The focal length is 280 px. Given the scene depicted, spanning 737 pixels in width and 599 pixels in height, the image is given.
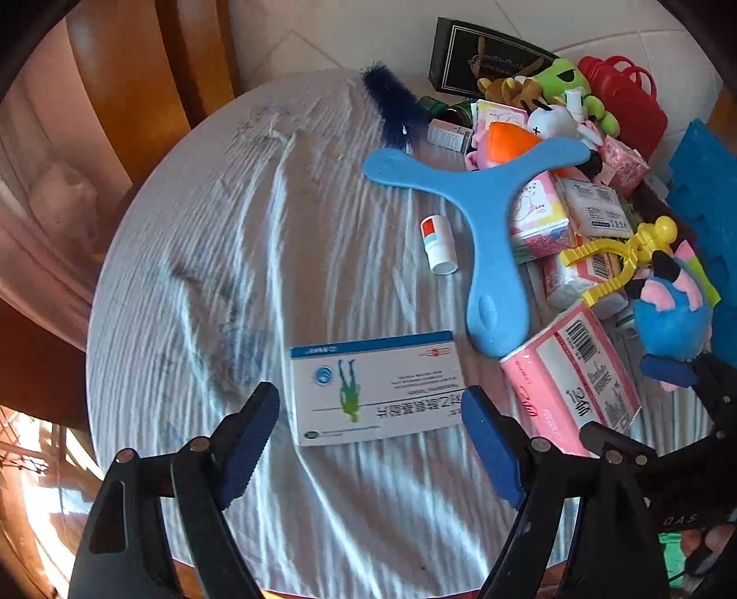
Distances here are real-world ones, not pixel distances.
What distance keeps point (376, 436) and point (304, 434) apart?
5.0cm

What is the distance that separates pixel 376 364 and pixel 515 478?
0.477ft

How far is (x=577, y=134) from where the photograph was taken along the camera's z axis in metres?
0.238

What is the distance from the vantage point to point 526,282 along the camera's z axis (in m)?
0.246

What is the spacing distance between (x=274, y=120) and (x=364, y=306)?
36.8 centimetres

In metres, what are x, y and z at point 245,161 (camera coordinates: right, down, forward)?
(-0.160, -0.199, 0.312)

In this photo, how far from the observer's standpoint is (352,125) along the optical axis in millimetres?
355

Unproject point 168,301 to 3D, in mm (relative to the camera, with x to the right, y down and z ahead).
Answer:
(-189, -10, 222)

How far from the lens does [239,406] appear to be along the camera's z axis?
18.8 cm

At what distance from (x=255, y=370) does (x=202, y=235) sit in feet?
0.538

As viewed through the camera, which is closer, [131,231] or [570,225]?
[570,225]

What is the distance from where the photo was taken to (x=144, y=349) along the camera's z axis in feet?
0.660

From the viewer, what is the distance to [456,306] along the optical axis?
231mm

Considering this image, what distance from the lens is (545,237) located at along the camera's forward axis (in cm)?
20.3

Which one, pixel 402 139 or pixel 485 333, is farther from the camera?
pixel 402 139

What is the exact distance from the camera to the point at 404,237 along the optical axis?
0.851ft

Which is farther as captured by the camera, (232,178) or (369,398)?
(232,178)

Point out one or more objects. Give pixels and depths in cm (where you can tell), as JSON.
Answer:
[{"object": "small white tube", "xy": [438, 244], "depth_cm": 23.4}, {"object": "blue crate", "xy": [704, 193]}, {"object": "blue three-armed boomerang", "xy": [488, 217], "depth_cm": 22.3}, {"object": "grey tablecloth", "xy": [220, 258], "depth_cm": 24.4}, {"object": "red case", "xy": [626, 101]}]
